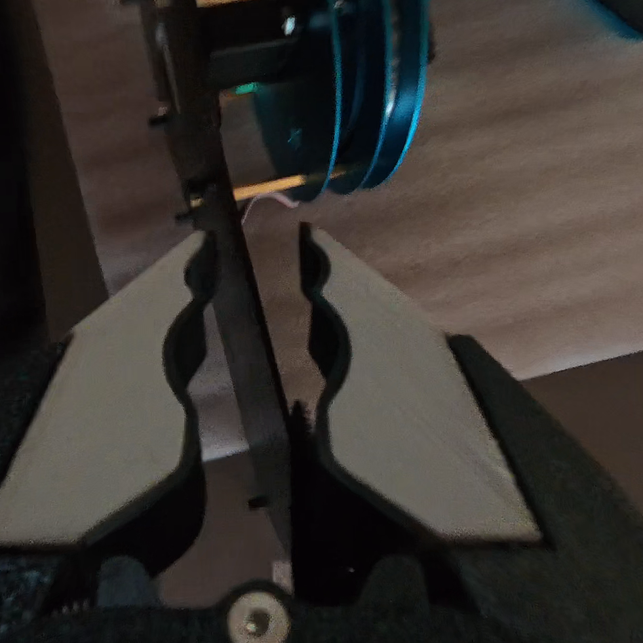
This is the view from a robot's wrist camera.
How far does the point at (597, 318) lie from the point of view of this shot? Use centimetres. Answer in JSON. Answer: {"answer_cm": 28.8}
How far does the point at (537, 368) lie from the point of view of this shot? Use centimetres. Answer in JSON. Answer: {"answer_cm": 28.6}
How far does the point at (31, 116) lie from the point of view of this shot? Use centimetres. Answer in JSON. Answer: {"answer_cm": 25.4}
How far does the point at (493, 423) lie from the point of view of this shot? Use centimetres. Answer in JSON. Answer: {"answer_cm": 8.2}
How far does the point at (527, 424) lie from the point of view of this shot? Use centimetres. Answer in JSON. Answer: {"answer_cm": 8.3}
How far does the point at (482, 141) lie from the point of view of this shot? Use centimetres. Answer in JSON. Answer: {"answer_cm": 27.5}
